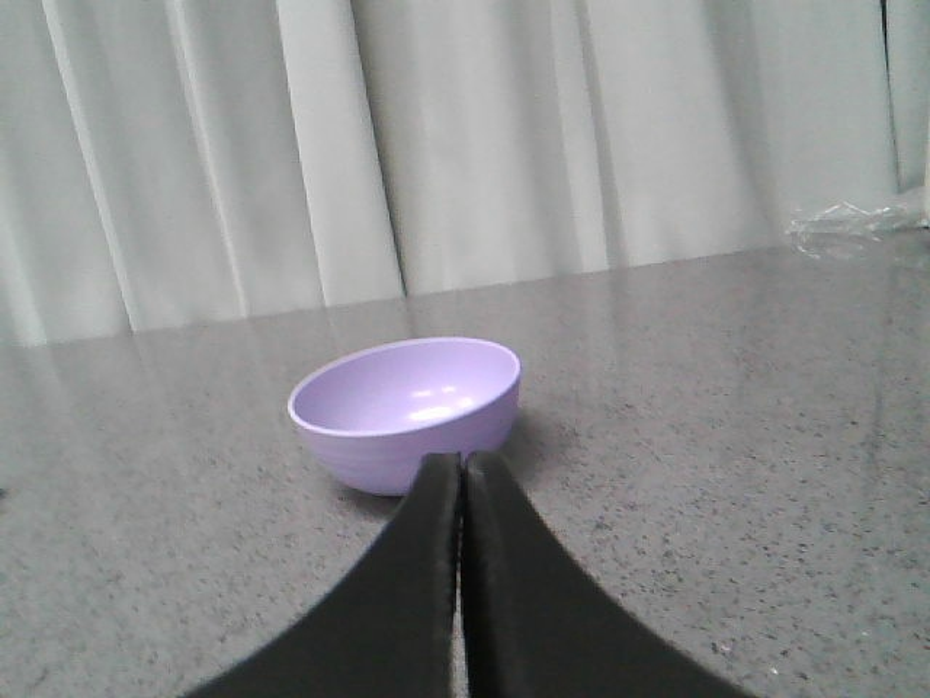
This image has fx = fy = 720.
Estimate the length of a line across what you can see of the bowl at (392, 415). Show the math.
True size ≈ 12.8 cm
Edge pixels: (313, 454), (515, 356)
Size in the image = √((515 − 313)² + (454 − 356)²) = 225 px
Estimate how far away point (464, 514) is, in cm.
9.7
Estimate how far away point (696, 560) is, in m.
0.32
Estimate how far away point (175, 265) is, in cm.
84.1
